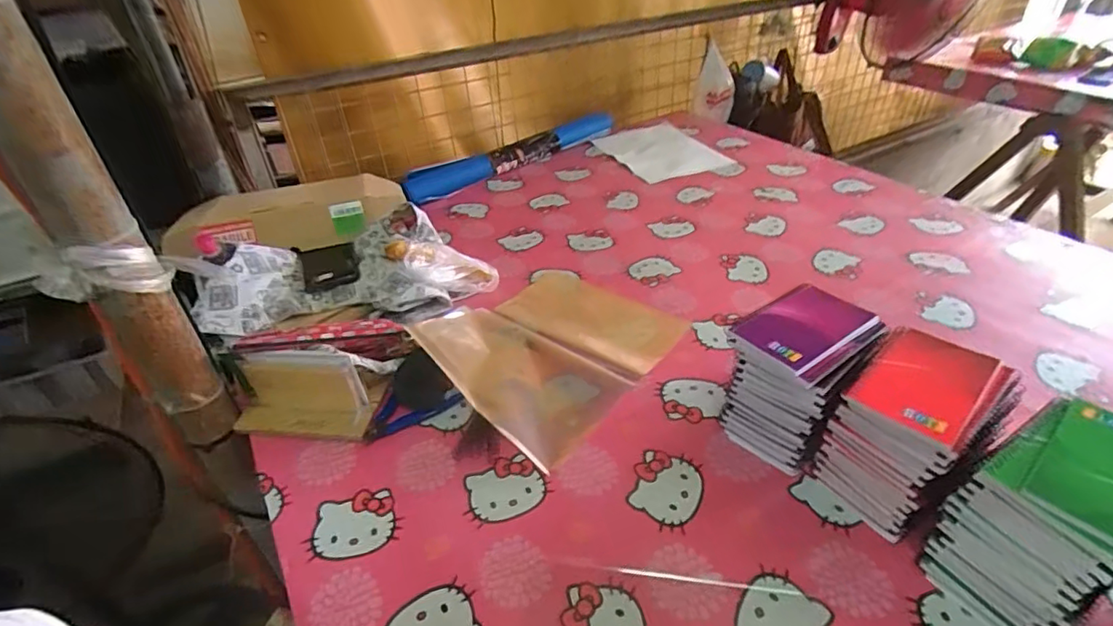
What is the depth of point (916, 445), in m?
0.469
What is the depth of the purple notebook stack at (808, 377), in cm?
58.4
